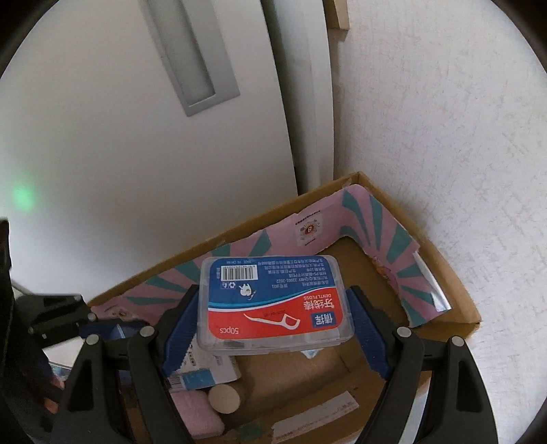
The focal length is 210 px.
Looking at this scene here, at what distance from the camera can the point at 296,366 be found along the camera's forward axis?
0.580 ft

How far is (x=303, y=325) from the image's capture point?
0.087m

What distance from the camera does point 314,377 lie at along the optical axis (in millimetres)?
167

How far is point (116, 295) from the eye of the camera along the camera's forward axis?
0.167 m

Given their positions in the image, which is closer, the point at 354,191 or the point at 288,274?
the point at 288,274

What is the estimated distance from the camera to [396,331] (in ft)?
0.217

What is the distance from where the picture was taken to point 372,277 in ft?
0.686

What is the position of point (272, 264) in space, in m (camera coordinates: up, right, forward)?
(-0.019, 0.000, 0.106)

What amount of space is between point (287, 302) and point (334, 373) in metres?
0.141

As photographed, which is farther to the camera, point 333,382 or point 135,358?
point 333,382

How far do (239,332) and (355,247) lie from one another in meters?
0.186

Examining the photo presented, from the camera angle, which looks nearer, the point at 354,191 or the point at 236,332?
the point at 236,332

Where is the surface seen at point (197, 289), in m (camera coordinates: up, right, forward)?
(-0.031, -0.038, 0.100)

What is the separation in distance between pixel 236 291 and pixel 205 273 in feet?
0.063

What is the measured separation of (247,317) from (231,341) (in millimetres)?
14

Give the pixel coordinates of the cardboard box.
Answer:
(451, 275)

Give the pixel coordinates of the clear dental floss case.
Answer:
(273, 301)

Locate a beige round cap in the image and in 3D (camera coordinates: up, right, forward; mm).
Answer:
(224, 400), at (-175, -49, 156)

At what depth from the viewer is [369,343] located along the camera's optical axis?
0.242 ft

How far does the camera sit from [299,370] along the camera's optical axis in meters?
0.174

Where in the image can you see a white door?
(102, 136)
